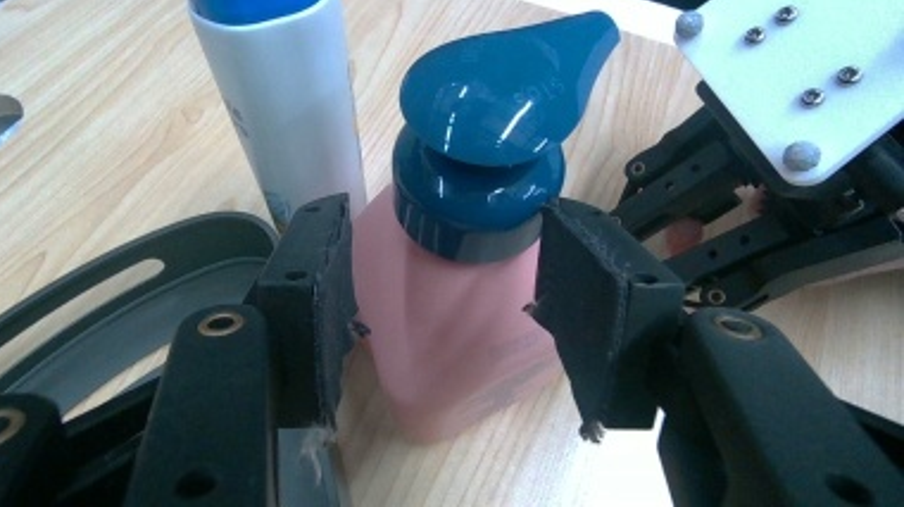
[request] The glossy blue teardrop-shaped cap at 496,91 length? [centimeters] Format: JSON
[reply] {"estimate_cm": 3.8}
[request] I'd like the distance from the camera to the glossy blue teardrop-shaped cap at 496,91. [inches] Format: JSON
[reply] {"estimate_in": 3.7}
